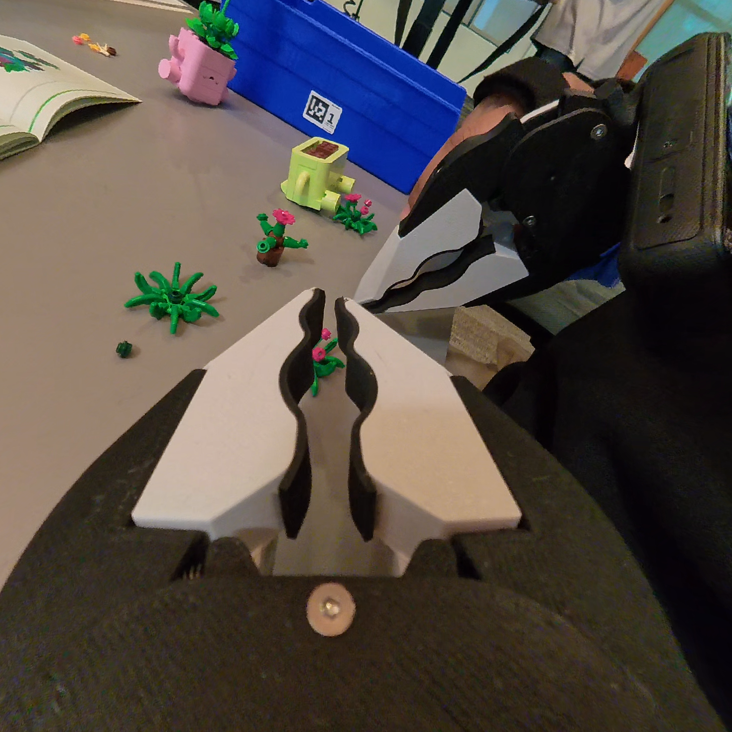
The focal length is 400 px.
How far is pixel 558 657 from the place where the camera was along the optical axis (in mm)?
51

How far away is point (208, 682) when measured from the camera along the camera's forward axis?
46 mm

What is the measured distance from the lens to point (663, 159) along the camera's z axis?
0.419 ft

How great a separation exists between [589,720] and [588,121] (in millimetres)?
183

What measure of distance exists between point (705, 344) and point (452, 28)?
106.55 inches

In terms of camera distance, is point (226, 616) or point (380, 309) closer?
point (226, 616)

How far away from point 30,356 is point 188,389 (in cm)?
12.3

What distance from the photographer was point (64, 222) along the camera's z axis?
20.7 centimetres

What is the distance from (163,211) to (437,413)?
251mm

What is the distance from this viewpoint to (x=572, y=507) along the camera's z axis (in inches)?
2.81

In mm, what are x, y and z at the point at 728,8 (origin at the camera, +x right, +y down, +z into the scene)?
(3915, -3922, 4378)

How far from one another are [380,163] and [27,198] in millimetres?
353

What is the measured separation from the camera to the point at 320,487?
188 mm

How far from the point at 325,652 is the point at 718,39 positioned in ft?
0.691

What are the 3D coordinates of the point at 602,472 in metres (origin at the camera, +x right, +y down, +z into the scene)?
(0.121, 0.054, 0.225)

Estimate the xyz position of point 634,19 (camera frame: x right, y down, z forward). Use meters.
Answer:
(0.916, -1.206, 1.367)

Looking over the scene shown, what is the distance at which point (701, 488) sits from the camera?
0.187 m

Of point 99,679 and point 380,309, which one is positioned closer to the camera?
point 99,679

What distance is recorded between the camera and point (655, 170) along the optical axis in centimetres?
12.7

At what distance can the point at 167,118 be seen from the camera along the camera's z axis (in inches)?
12.94
